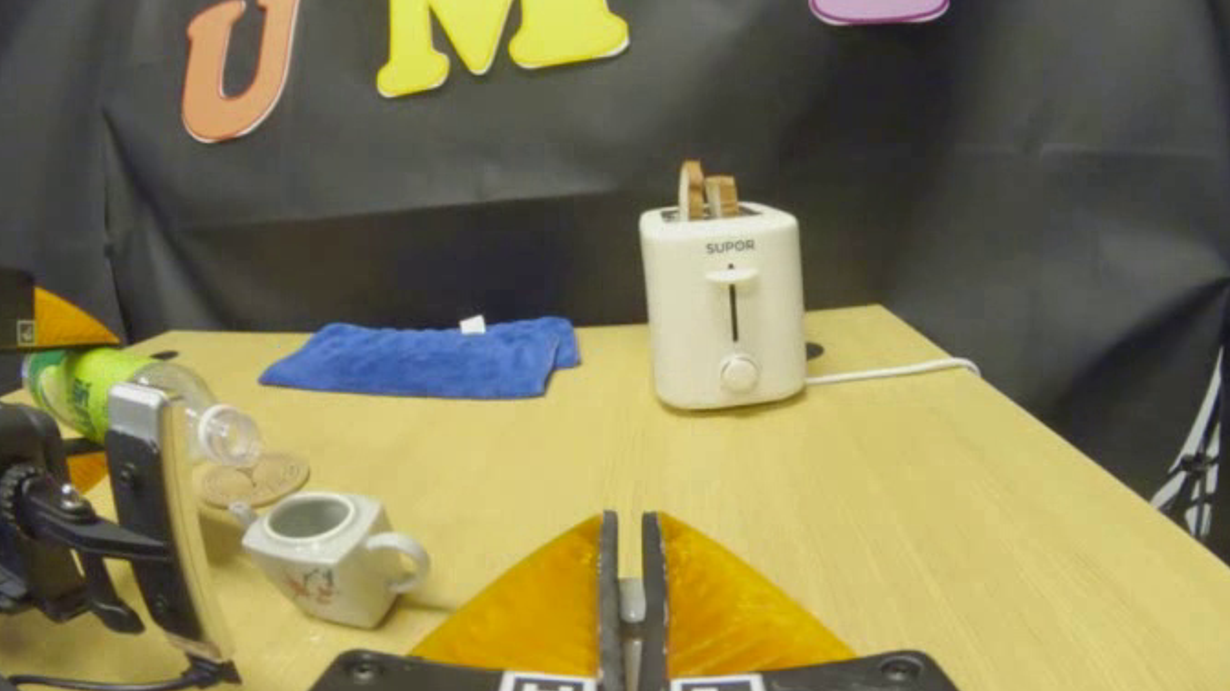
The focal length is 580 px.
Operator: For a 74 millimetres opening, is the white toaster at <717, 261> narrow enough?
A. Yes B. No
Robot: B
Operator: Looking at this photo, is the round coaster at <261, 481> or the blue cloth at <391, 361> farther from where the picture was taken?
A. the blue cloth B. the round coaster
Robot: A
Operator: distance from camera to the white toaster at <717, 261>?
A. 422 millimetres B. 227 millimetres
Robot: A
